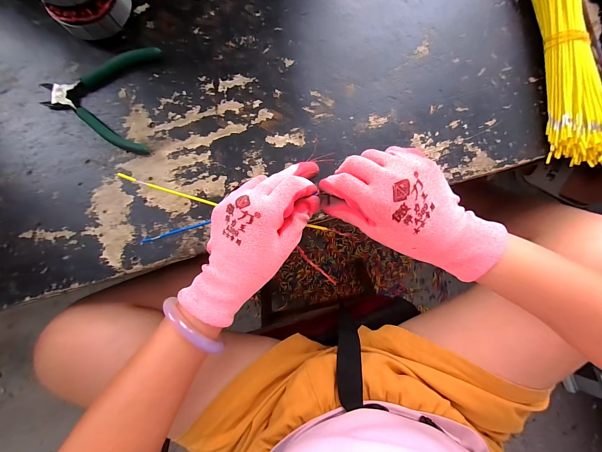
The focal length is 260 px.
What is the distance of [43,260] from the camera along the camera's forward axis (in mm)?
312

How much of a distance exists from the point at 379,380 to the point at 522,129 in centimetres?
34.4

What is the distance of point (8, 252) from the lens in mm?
309

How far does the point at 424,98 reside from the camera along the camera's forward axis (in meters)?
0.310

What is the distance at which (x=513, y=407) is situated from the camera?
31.3 cm

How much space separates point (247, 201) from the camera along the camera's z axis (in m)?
0.218

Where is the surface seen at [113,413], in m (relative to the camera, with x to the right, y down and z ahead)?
(-0.151, 0.151, 0.210)

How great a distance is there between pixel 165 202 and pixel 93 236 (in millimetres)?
94

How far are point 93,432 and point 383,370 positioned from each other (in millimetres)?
299

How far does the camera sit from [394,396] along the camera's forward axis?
1.043ft

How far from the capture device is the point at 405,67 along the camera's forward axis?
314 mm

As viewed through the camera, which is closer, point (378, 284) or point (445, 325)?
point (445, 325)

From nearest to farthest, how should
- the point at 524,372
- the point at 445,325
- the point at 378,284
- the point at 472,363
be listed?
the point at 524,372
the point at 472,363
the point at 445,325
the point at 378,284

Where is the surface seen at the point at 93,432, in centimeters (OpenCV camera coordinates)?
(-16.5, 16.4, 20.7)

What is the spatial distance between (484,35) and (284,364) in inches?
20.26

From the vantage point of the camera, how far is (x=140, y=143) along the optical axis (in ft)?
1.032

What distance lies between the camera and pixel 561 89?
28.6 cm

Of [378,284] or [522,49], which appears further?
[378,284]

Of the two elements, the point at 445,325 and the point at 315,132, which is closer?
the point at 315,132

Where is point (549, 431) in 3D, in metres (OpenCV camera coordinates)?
(0.753, 0.621, 0.788)

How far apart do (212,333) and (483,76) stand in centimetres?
40.9

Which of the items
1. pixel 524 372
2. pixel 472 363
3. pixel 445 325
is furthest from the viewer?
pixel 445 325

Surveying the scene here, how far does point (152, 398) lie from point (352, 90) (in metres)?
0.371
